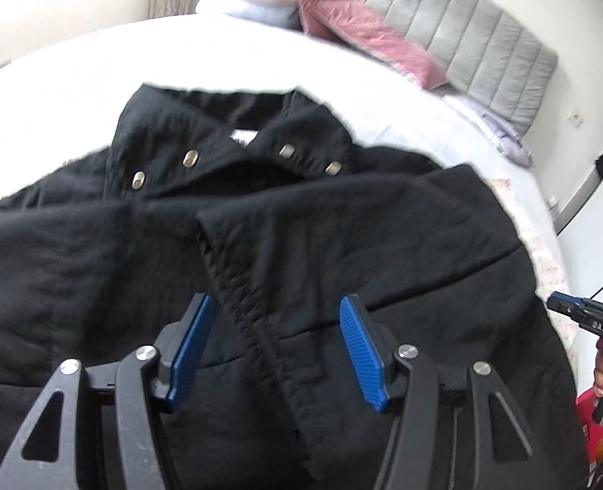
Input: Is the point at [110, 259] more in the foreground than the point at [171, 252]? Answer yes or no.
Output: yes
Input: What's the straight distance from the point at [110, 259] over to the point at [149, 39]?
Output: 87.4 centimetres
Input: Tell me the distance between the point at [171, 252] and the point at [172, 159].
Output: 9.3 centimetres
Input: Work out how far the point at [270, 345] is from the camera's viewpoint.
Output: 12.7 centimetres
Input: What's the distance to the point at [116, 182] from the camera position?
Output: 17.4 centimetres
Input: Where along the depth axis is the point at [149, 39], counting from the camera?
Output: 57.1 centimetres
